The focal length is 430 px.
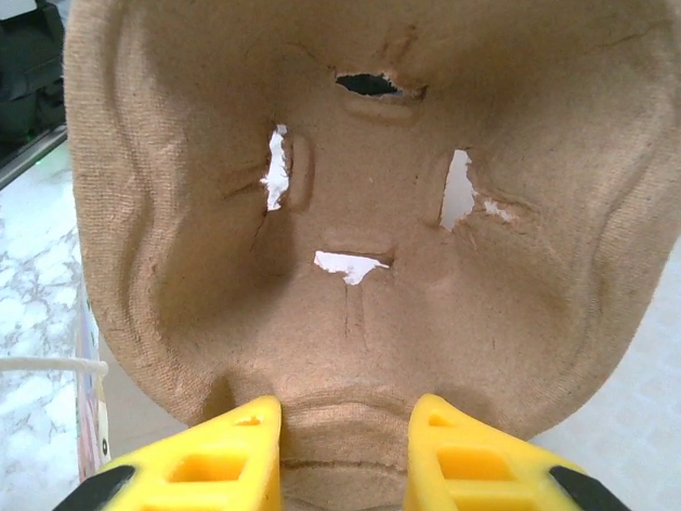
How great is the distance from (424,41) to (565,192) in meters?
0.042

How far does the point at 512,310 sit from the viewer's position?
99mm

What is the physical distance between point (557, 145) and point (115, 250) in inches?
3.41

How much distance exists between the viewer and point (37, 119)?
0.451 meters

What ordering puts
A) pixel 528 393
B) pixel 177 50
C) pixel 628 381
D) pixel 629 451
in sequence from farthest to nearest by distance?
pixel 628 381
pixel 629 451
pixel 528 393
pixel 177 50

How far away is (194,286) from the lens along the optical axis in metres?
0.088

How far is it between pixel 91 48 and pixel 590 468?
660mm

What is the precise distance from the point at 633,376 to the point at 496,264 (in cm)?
59.0

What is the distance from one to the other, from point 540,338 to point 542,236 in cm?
2.2

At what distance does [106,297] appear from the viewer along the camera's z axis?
0.246 ft

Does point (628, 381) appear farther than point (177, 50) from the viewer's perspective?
Yes

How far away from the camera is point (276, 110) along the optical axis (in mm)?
98

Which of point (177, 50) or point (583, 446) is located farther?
point (583, 446)

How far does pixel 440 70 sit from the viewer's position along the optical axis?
94 millimetres

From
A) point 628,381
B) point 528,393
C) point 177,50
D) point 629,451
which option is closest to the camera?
point 177,50

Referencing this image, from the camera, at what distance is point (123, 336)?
0.078m

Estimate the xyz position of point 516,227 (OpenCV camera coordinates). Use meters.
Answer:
(0.039, -0.006, 0.095)

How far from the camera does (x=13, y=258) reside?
39.5 cm

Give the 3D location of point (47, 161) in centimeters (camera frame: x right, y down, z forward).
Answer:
(-31.2, -10.0, 45.2)

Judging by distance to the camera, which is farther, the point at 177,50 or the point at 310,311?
the point at 310,311

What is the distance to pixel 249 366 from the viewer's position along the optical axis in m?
0.092

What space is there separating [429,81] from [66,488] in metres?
0.412

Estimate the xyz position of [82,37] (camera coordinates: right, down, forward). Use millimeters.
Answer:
(-38, -32, 62)
